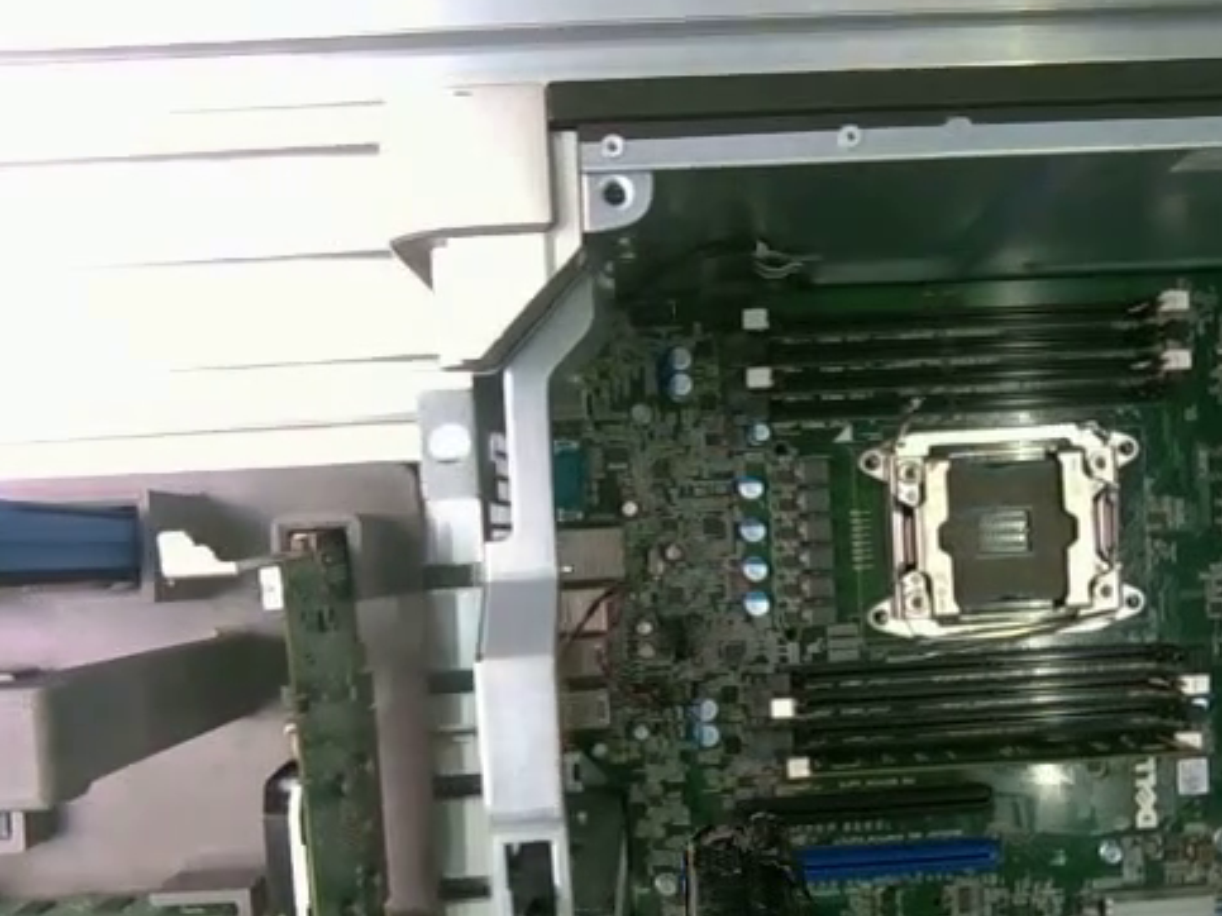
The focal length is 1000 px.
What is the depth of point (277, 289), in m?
0.37
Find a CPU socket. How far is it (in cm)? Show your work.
Pixel: (1008, 522)
Endpoints: (892, 538), (1117, 526)
Size in pixels = sqrt((1117 - 892)**2 + (538 - 526)**2) = 225 px
Actual size ~ 8.3 cm
Depth = focal length * actual size / size in pixels = 1000 * 8.3 / 225 = 36.9 cm
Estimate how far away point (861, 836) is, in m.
0.36
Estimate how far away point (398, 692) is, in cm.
37.3
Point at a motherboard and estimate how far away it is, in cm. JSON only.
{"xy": [975, 585], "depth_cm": 36.0}
